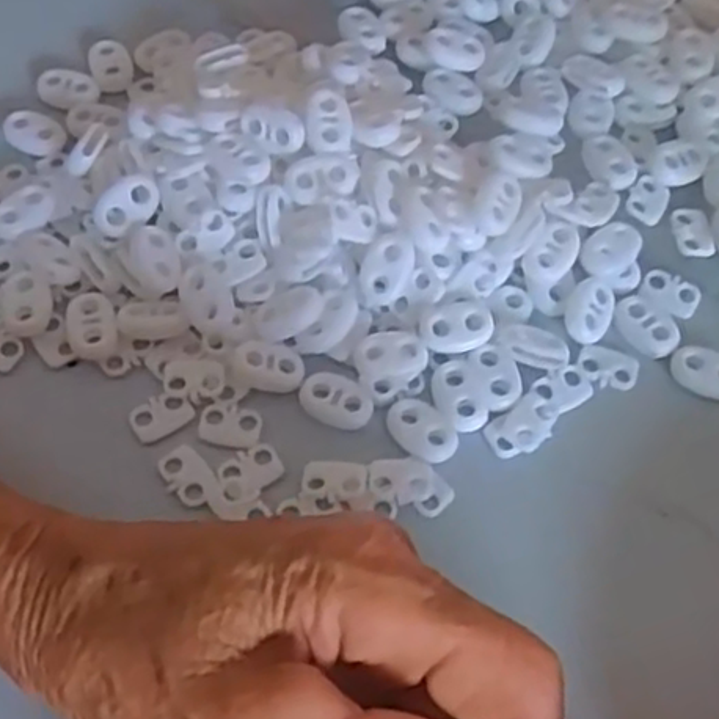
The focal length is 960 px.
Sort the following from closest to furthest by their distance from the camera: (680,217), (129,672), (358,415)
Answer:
(129,672), (358,415), (680,217)

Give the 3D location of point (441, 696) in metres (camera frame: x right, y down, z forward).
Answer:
(0.017, 0.069, 0.198)

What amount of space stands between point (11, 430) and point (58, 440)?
0.047 ft

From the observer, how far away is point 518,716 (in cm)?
19.4

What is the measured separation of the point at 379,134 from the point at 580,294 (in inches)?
3.17

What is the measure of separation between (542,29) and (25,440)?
22.7cm

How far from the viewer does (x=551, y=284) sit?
302 millimetres

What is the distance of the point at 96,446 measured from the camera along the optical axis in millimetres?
275

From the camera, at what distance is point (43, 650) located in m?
0.199

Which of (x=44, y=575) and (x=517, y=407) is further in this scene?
(x=517, y=407)

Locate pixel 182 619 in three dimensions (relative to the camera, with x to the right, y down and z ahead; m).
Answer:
(-0.035, 0.052, 0.191)

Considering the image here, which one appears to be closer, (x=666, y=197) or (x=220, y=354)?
(x=220, y=354)

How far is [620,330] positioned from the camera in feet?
0.993

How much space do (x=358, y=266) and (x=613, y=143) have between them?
0.322 ft

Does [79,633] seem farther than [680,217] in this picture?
No

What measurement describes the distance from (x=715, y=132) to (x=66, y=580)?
0.835 feet

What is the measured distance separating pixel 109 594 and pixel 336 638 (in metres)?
0.048

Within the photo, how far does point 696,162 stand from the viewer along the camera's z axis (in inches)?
12.65

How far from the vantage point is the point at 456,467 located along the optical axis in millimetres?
278

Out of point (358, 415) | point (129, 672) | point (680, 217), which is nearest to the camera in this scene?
point (129, 672)

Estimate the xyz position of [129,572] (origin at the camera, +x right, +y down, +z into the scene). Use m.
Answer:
(-0.048, 0.045, 0.200)

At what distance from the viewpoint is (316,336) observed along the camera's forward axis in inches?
11.27

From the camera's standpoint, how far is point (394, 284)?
295 mm
